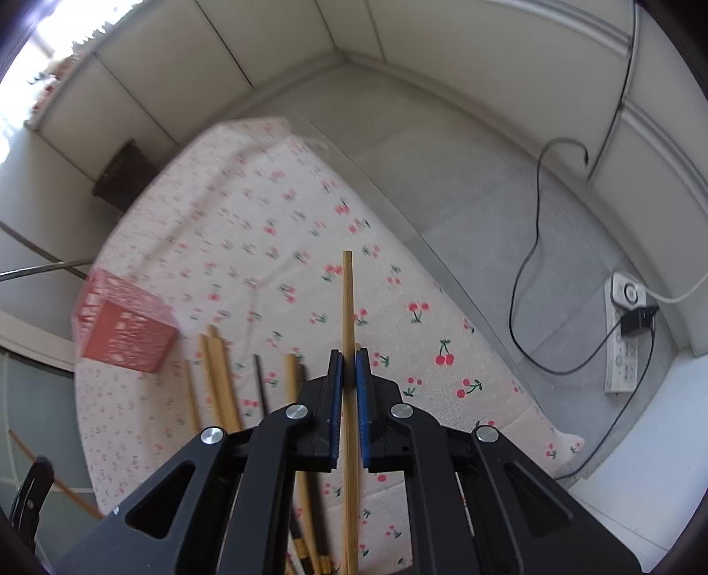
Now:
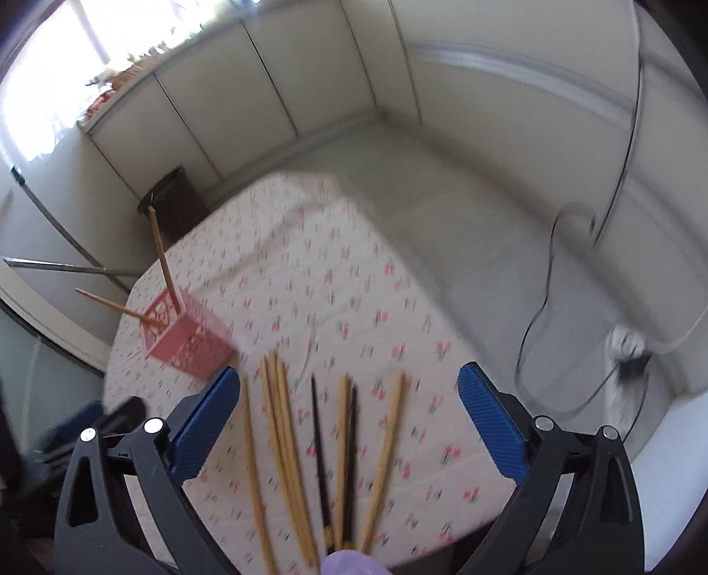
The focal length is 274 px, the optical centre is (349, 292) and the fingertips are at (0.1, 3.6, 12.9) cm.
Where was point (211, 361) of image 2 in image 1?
[152, 349]
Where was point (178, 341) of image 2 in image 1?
[110, 334]
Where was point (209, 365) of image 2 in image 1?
[151, 354]
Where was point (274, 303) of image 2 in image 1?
[213, 268]
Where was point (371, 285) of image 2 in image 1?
[321, 231]
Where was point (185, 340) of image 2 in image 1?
[117, 331]
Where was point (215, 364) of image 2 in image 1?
[158, 351]
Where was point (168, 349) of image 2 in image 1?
[100, 345]
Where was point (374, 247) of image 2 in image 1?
[323, 185]
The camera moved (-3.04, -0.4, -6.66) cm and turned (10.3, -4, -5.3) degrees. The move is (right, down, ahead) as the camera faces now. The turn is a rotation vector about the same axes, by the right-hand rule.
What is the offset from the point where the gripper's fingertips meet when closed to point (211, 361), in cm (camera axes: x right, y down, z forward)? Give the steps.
Match in image 1: (152, 349)
Lens distortion: too large to triangulate
Estimated depth ≈ 30.0 cm
Right of the camera ≈ -17.0 cm
Down from the camera ≈ 8.5 cm
From the fingertips = (right, down, depth) - fingertips = (-17.0, 8.5, 30.0) - (0.1, 3.6, 12.9) = (-17.1, 4.9, 17.1) cm
Between the fingers? no
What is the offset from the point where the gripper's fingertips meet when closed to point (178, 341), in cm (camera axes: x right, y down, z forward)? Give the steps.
Match in image 1: (110, 334)
Lens distortion: too large to triangulate
Estimated depth ≈ 25.2 cm
Right of the camera ≈ -18.5 cm
Down from the camera ≈ 5.3 cm
From the fingertips = (right, down, depth) - fingertips = (-18.5, 5.3, 25.2) - (0.1, 3.6, 12.9) = (-18.6, 1.7, 12.3) cm
Between the fingers? no
